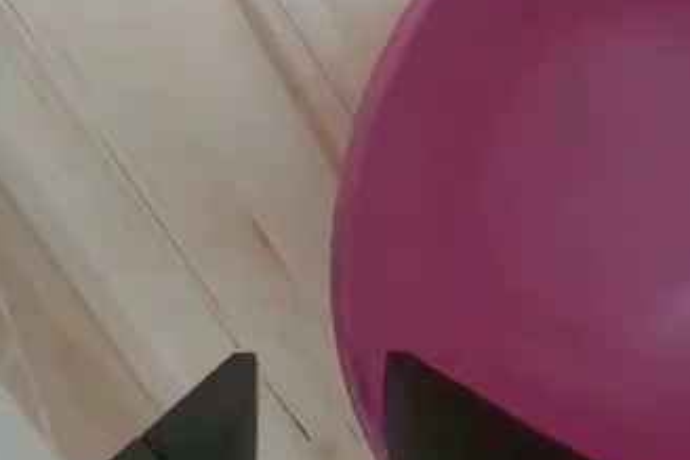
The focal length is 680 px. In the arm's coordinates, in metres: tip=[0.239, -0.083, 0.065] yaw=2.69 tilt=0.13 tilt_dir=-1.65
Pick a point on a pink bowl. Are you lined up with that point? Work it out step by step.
Pink bowl: pixel (632, 194)
Going straight down, the gripper lands at: (304, 254)
Gap right in the picture: about 0.078 m
Gap up in the picture: about 0.021 m
Picture right, in the arm's axes = (cos(yaw), sin(yaw)) = (cos(2.69), sin(2.69)) = (-0.900, 0.436)
Picture up, in the arm's axes = (-sin(yaw), cos(yaw)) = (-0.436, -0.900)
Move = gap right * picture right + gap up * picture up = 0.078 * (-0.900, 0.436) + 0.021 * (-0.436, -0.900) = (-0.079, 0.015) m
Target = tip + move = (0.239, -0.083) + (-0.079, 0.015) = (0.160, -0.068) m
Length of the move = sqrt((-0.079)^2 + 0.015^2) = 0.080 m
Lined up (within 0.02 m)? 0.080 >= 0.02, so no
